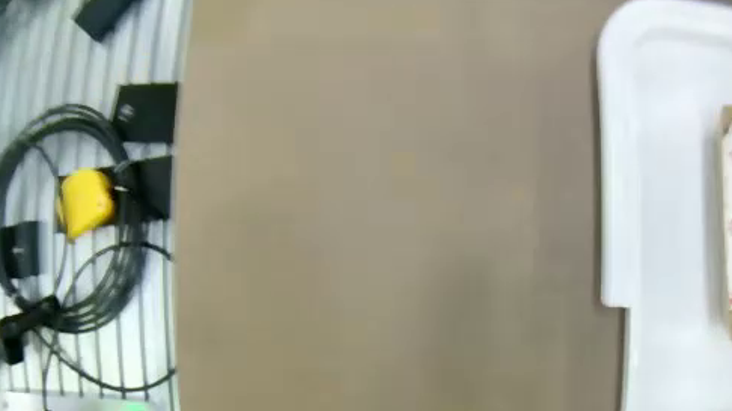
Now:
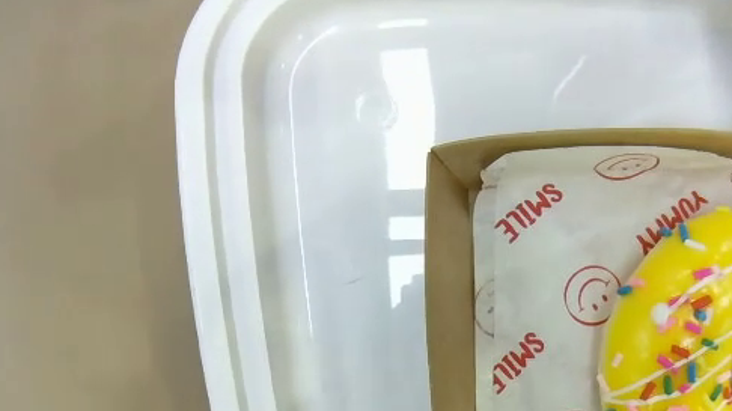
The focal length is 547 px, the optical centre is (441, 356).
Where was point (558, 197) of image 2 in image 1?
out of view
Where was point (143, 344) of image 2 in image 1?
[530, 191]
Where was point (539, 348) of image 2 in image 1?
out of view
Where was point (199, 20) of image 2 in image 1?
[611, 24]
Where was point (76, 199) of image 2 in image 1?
[490, 100]
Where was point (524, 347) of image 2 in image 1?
out of view
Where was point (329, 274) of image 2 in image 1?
[655, 163]
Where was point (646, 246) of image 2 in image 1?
out of view
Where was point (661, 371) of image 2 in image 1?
out of view
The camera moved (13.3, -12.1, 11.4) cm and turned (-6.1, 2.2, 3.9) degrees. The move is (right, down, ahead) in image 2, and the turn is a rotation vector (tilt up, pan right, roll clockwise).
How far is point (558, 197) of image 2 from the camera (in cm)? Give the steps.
Same point in image 1: out of view, so can't triangulate
Depth by eye: about 14.6 cm
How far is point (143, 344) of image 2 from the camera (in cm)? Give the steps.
Same point in image 1: (530, 191)
Lens distortion: too large to triangulate
Depth by eye: about 16.8 cm
